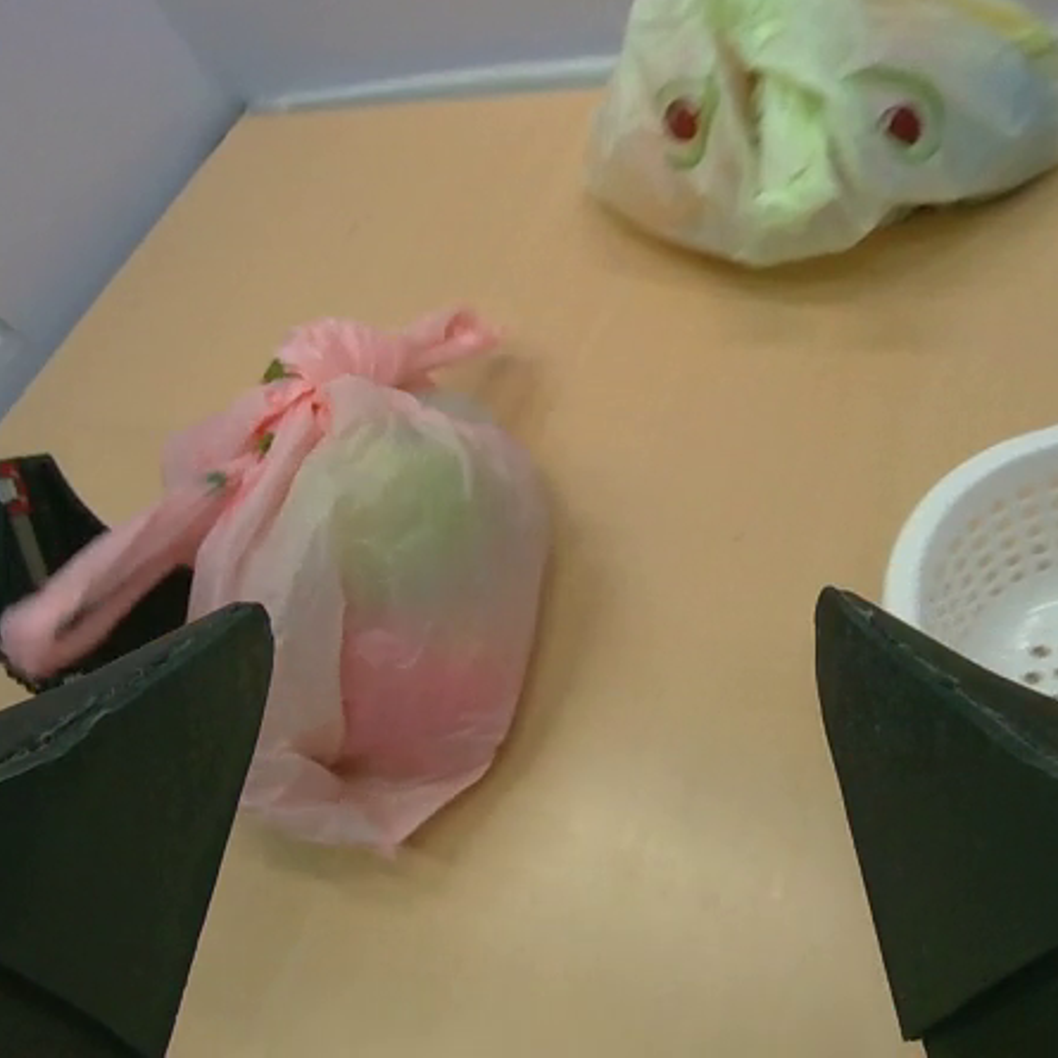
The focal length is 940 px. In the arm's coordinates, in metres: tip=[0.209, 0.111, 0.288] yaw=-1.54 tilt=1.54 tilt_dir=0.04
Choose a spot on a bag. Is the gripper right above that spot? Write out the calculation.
Bag: at (819, 84)
Spot straight below the gripper: (817, 963)
Offset right in the image ≈ 0.080 m
Offset up in the image ≈ 0.355 m
Image right, in the arm's axes = (cos(yaw), sin(yaw)) = (cos(-1.54), sin(-1.54)) = (0.031, -1.000)
Image up, in the arm's axes = (-sin(yaw), cos(yaw)) = (1.000, 0.031)
Move = offset right · image right + offset up · image up = 0.080 · (0.031, -1.000) + 0.355 · (1.000, 0.031) = (0.357, -0.069) m
Goal = tip + move = (0.209, 0.111) + (0.357, -0.069) = (0.566, 0.042) m
Distance to move = √(0.357² + (-0.069)²) = 0.364 m
Lined up (within 0.02 m)? 0.364 ≥ 0.02, so no
